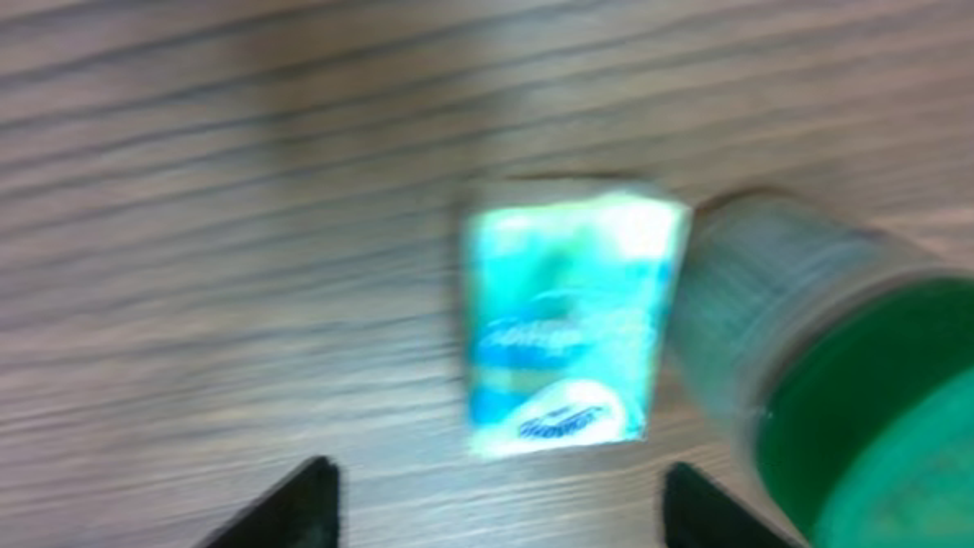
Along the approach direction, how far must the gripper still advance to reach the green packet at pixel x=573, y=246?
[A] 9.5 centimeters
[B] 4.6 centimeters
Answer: B
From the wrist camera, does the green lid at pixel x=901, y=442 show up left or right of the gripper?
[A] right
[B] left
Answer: A
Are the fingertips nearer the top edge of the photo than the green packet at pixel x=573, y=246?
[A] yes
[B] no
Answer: B
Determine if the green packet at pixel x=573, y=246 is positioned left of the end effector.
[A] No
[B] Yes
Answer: A
